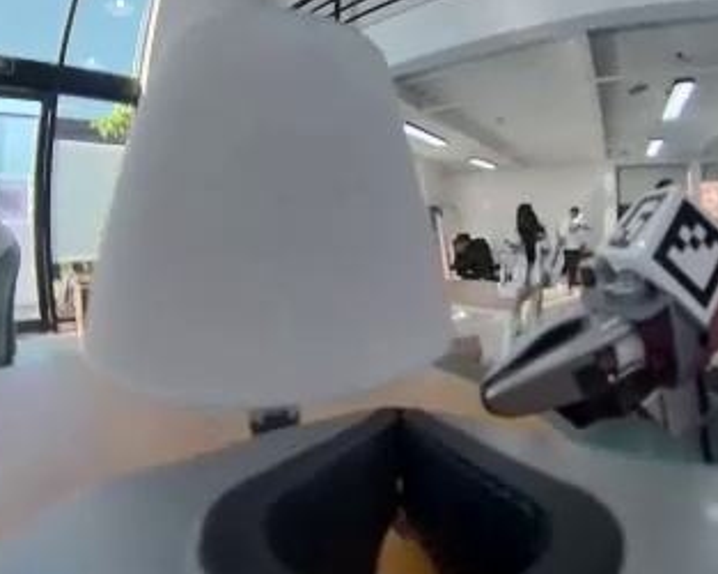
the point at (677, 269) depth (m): 0.15
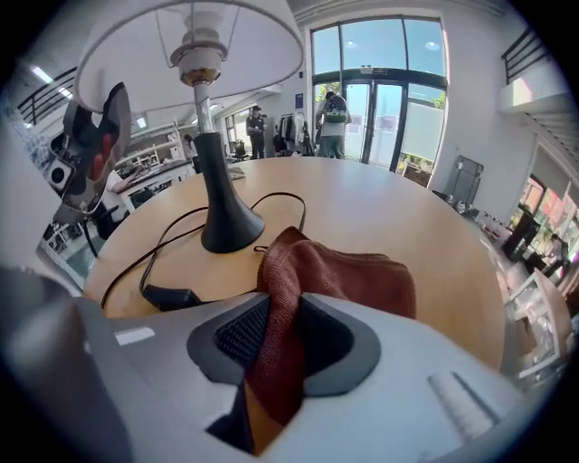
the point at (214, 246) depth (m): 0.16
